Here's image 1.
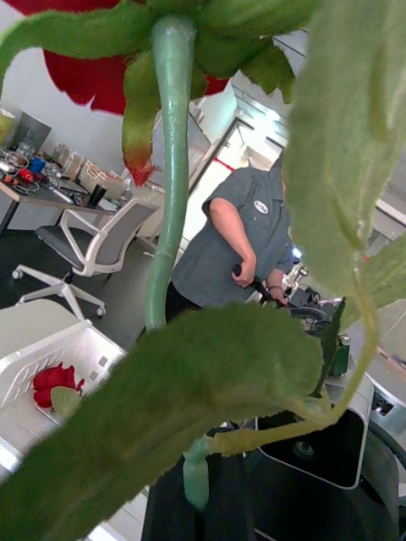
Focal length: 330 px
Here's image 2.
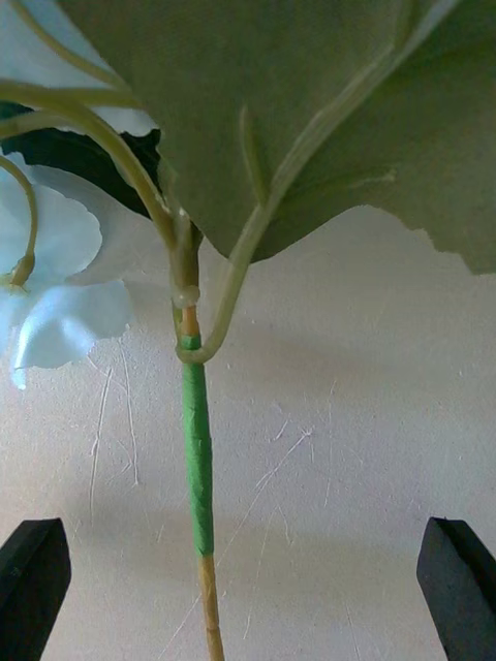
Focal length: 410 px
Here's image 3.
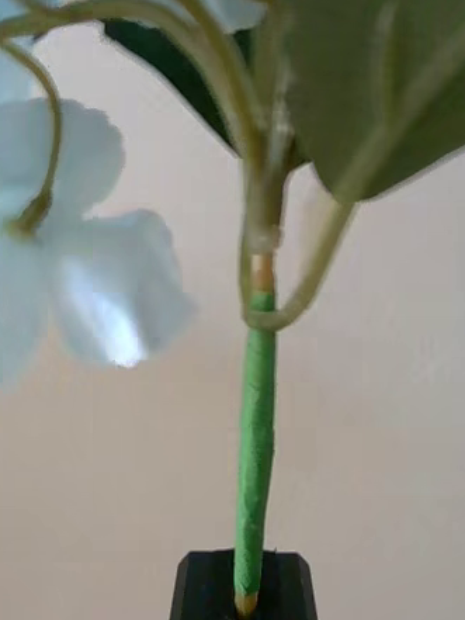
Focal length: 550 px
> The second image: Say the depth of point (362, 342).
Approximately 0.10 m.
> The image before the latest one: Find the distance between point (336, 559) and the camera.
Point (336, 559) sits about 0.11 m away.
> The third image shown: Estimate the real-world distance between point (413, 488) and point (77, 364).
Looks like 0.18 m.
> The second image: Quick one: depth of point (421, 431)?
Approximately 0.11 m.
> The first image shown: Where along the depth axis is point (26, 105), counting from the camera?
I'd say 2.20 m.
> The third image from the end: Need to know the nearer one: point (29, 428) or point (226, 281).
Point (29, 428) sits closer.
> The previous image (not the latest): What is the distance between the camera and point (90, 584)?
Approximately 0.11 m.
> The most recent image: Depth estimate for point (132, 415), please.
Depth: 0.26 m.
